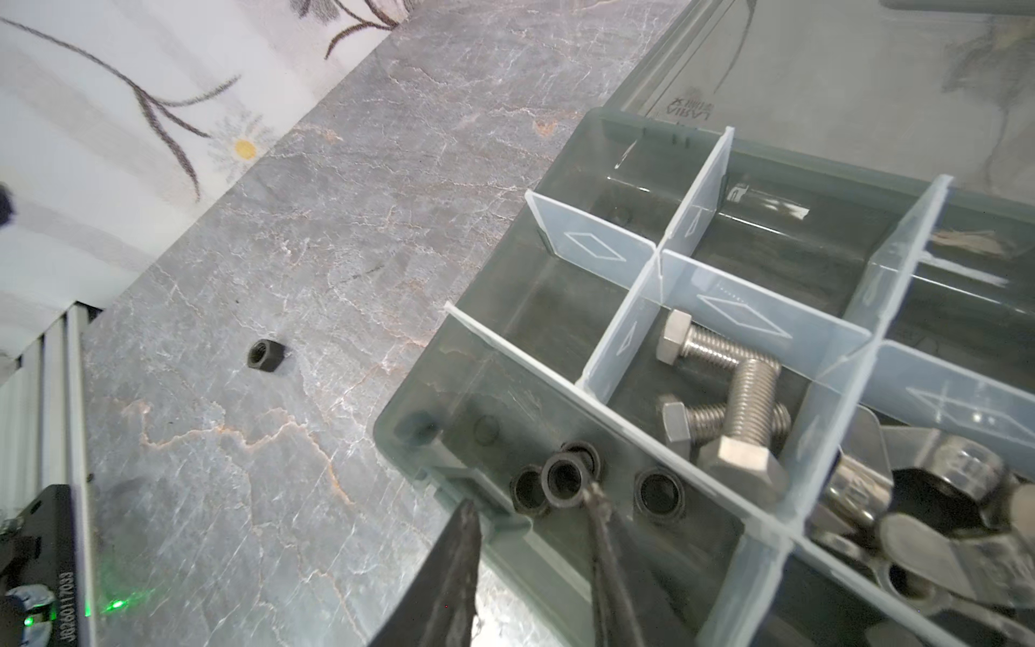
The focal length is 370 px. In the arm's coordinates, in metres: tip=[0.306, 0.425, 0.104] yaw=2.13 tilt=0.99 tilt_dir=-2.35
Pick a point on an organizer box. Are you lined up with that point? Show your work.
Organizer box: pixel (409, 392)
Going straight down, the gripper lands at: (590, 517)
Offset right in the image: about -0.074 m
Offset up in the image: about 0.050 m
Image right, in the arm's axes = (cos(yaw), sin(yaw)) = (cos(2.13), sin(2.13)) = (-0.531, 0.848)
Image up, in the arm's axes = (-sin(yaw), cos(yaw)) = (-0.848, -0.531)
Move = offset right * image right + offset up * image up = -0.074 * (-0.531, 0.848) + 0.050 * (-0.848, -0.531) = (-0.003, -0.089) m
New position = tip + move = (0.306, 0.425) + (-0.003, -0.089) = (0.303, 0.336) m
Distance to move = sqrt((-0.003)^2 + (-0.089)^2) = 0.089 m
Lined up (within 0.02 m)? 0.089 >= 0.02, so no
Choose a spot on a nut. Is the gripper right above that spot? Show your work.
Nut: pixel (566, 479)
Going straight down, the gripper lands at: (590, 517)
Offset right in the image: about -0.008 m
Offset up in the image: about 0.014 m
Image right, in the arm's axes = (cos(yaw), sin(yaw)) = (cos(2.13), sin(2.13)) = (-0.531, 0.848)
Image up, in the arm's axes = (-sin(yaw), cos(yaw)) = (-0.848, -0.531)
Move = offset right * image right + offset up * image up = -0.008 * (-0.531, 0.848) + 0.014 * (-0.848, -0.531) = (-0.008, -0.014) m
New position = tip + move = (0.306, 0.425) + (-0.008, -0.014) = (0.298, 0.411) m
Distance to move = sqrt((-0.008)^2 + (-0.014)^2) = 0.016 m
Lined up (within 0.02 m)? 0.016 < 0.02, so yes
